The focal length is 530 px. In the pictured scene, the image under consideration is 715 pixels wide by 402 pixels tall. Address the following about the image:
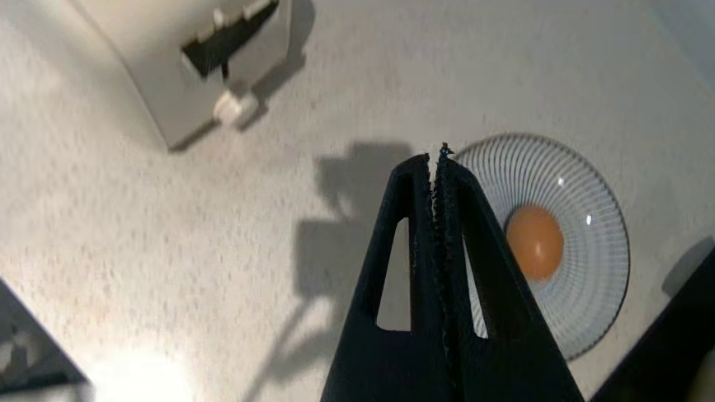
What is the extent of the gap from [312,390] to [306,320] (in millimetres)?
49

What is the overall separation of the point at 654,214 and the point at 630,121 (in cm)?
9.1

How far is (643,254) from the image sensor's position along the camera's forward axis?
0.467 m

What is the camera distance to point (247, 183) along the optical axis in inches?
15.78

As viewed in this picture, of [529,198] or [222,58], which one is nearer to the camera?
[222,58]

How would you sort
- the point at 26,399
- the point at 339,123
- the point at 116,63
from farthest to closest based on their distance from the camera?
the point at 339,123 > the point at 26,399 > the point at 116,63

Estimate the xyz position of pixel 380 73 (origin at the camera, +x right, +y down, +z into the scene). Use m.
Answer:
(0.021, -0.106, 0.443)

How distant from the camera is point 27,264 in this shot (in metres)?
0.357

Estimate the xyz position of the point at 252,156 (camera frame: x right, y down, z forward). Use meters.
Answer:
(-0.078, -0.034, 0.406)

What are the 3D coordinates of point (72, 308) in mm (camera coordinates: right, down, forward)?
(-187, 71, 358)

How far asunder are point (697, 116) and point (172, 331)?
518 mm

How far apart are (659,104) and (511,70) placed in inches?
6.39

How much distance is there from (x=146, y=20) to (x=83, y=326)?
0.216m

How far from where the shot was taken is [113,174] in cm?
37.9

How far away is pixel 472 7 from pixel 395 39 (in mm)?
85

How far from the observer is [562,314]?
429 mm

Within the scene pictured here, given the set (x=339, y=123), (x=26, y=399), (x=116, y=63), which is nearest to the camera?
(x=116, y=63)

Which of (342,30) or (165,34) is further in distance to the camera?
(342,30)

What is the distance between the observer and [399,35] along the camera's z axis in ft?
1.490

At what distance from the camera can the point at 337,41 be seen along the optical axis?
0.440 m

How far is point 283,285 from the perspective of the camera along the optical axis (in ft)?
1.283

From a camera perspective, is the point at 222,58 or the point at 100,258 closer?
the point at 222,58

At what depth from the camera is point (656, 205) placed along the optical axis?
482 mm
